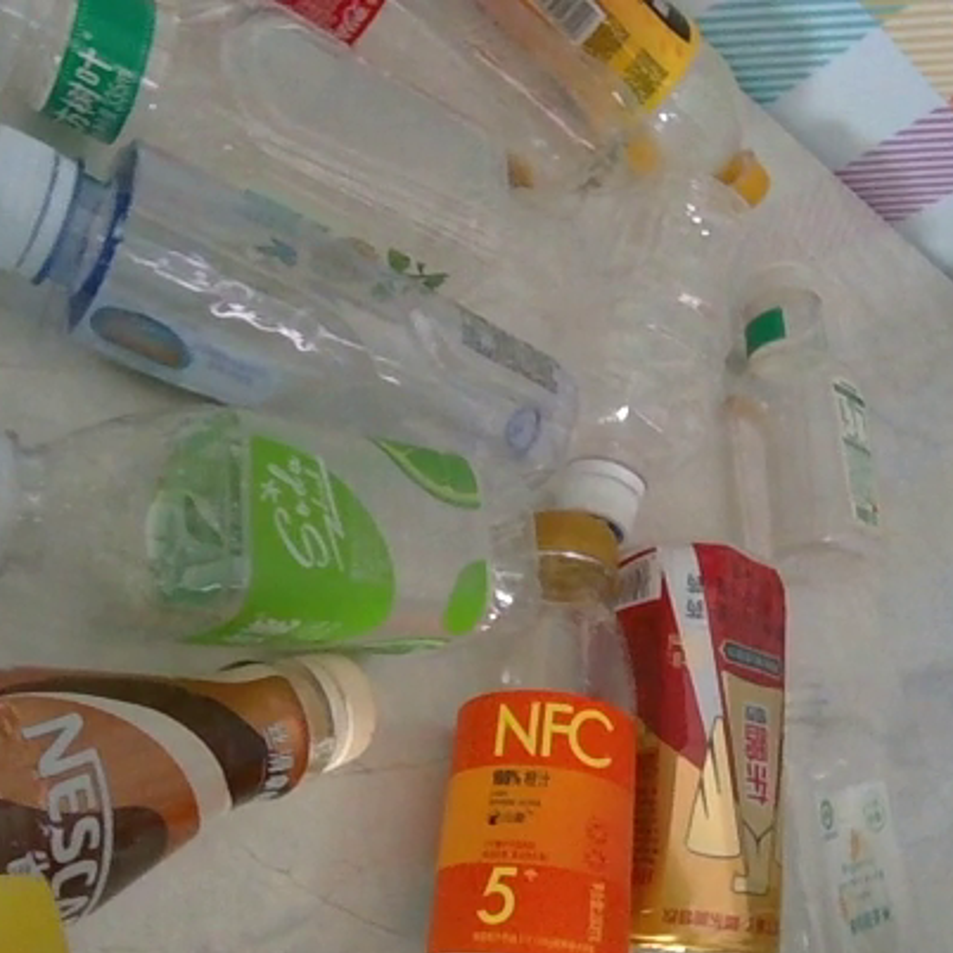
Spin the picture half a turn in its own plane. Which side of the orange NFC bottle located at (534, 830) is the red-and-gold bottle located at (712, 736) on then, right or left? left
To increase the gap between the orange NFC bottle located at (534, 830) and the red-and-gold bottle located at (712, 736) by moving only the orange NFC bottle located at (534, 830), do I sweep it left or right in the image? left
